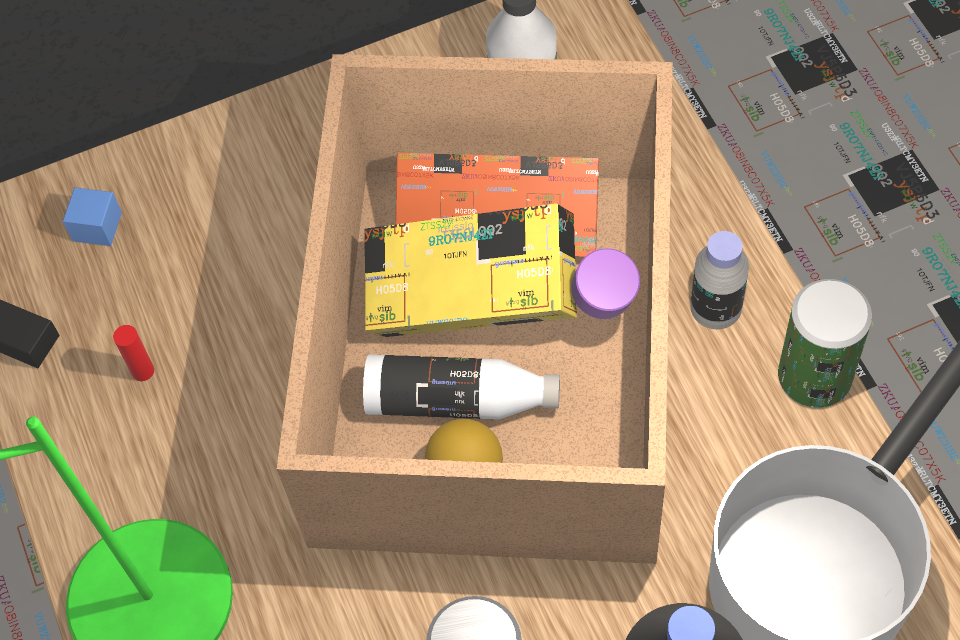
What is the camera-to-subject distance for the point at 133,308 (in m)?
1.59

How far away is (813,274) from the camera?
2.35 metres

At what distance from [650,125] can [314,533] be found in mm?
477

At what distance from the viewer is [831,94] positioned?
2489mm

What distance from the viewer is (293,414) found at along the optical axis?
1343 mm

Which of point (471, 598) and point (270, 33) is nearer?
point (471, 598)

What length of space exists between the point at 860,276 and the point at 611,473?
1134 millimetres

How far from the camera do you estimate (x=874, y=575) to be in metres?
1.43

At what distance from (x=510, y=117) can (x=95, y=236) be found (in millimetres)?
411

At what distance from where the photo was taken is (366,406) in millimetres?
1491

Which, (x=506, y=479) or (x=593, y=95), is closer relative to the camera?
(x=506, y=479)

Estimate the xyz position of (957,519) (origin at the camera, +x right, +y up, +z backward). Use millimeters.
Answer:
(607, -254, -2166)

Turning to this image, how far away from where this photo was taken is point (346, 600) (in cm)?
144.6

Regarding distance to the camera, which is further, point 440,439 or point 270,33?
point 270,33

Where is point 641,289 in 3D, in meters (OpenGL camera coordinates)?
(0.149, 0.028, -1.571)

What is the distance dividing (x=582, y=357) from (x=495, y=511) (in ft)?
0.74

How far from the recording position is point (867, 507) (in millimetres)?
1439

